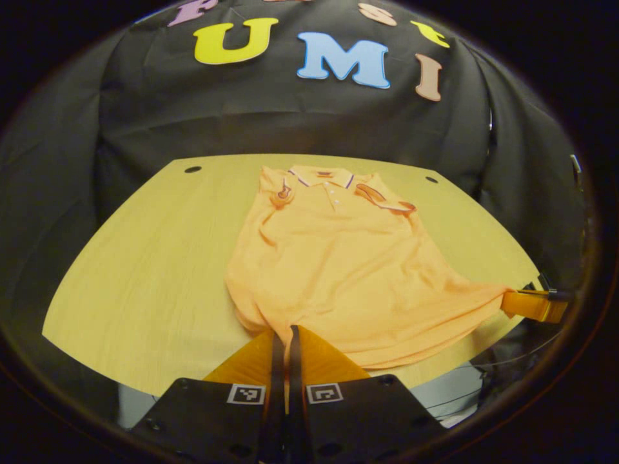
Operator: Which one is farther, camera-wise: the surface at column 416, row 184 or the orange polo shirt located at column 337, row 270?
Robot: the surface at column 416, row 184
Operator: Looking at this photo, what's the depth of the wooden table located at column 149, row 277?
Robot: 23.8 cm
Operator: Given 43 cm, is the surface at column 287, row 283 nearer the camera than that?
Robot: yes
Operator: In terms of distance to the camera, which is greater: the surface at column 369, row 129 or the surface at column 340, row 264?
Robot: the surface at column 369, row 129
Operator: Range to the surface at column 393, row 96?
Robot: 62.5 cm
Operator: The surface at column 421, row 166 is how far from the camera?
Robot: 82.9 cm
Operator: Looking at this photo, what's the depth of the surface at column 171, row 258?
Robot: 27.8 cm
Operator: What is the distance between the surface at column 287, row 283 and the orange polo shirt located at column 337, row 270, measured point to point?
Robot: 7.5 cm
